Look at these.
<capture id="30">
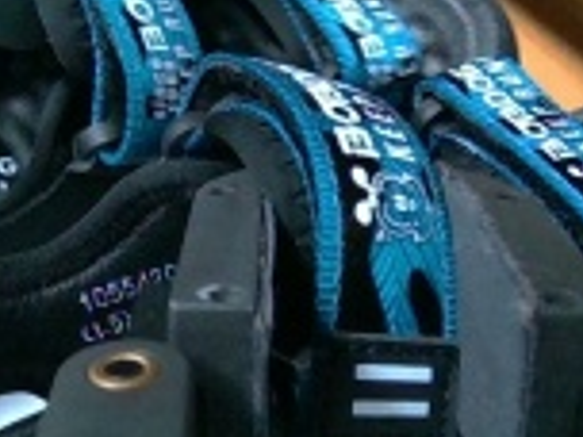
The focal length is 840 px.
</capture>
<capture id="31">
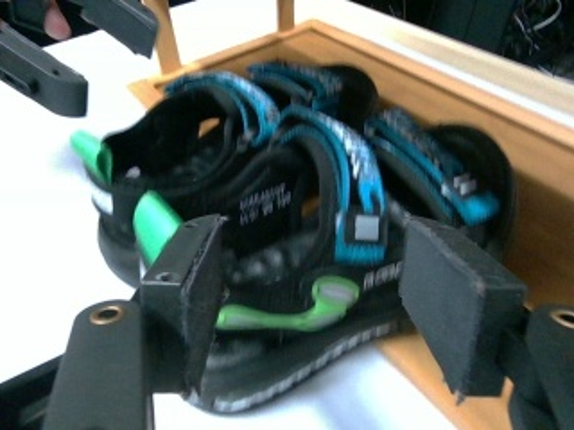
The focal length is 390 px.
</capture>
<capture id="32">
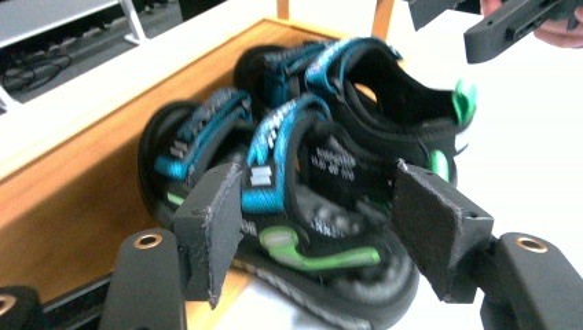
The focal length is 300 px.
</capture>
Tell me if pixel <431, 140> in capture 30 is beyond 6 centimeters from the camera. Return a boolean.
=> true
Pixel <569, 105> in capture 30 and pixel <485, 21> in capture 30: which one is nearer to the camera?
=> pixel <485, 21> in capture 30
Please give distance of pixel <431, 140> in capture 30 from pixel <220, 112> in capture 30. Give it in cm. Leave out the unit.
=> 4.4
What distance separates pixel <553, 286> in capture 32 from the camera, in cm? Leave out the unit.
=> 5.1
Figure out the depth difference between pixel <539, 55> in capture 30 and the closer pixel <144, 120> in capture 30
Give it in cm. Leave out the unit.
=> 12.7
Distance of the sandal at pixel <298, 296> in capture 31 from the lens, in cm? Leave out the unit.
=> 15.5
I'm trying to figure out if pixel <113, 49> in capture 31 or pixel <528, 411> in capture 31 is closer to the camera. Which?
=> pixel <528, 411> in capture 31
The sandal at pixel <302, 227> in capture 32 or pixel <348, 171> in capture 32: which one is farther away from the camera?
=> pixel <348, 171> in capture 32
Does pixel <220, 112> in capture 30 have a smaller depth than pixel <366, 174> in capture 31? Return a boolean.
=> true
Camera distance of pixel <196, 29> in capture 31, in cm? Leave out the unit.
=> 46.0
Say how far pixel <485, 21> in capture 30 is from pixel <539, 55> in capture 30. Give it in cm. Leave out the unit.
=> 6.4
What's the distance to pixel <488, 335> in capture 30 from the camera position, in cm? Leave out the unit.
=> 7.9
